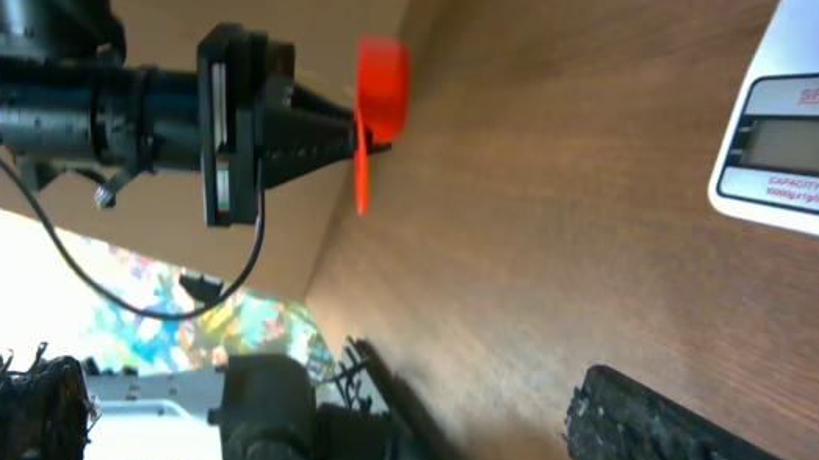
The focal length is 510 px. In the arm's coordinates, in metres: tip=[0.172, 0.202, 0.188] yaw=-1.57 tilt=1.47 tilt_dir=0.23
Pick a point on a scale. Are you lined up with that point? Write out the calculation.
Scale: pixel (777, 169)
Where the gripper would land if lowered vertically: right of the image
Error right in the image ≈ 0.041 m (measured in the arm's xy plane; from this camera angle, the point appears left of the landing spot)
Error up in the image ≈ 0.124 m
Image right, in the arm's axes = (cos(yaw), sin(yaw)) = (cos(-1.57), sin(-1.57)) = (0.001, -1.000)
Image up, in the arm's axes = (-sin(yaw), cos(yaw)) = (1.000, 0.001)
Move = error right × image right + error up × image up = 0.041 × (0.001, -1.000) + 0.124 × (1.000, 0.001) = (0.124, -0.041) m
New position = tip + move = (0.172, 0.202) + (0.124, -0.041) = (0.296, 0.161) m
Length of the move = √(0.124² + (-0.041)²) = 0.131 m
Lined up (within 0.02 m)? 0.131 ≥ 0.02, so no
